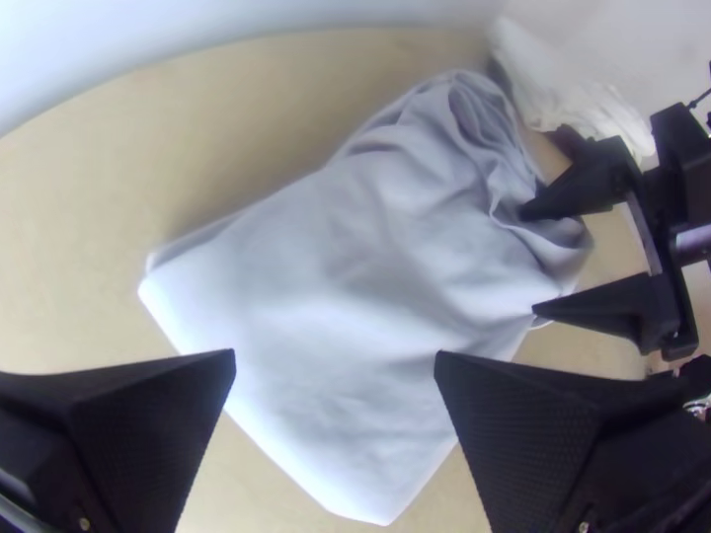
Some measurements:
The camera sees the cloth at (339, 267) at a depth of 17.3 cm.
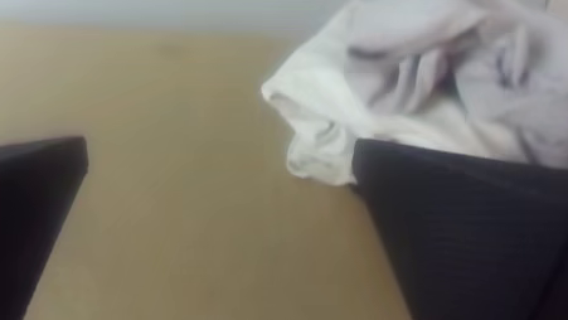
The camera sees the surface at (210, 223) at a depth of 30.2 cm.
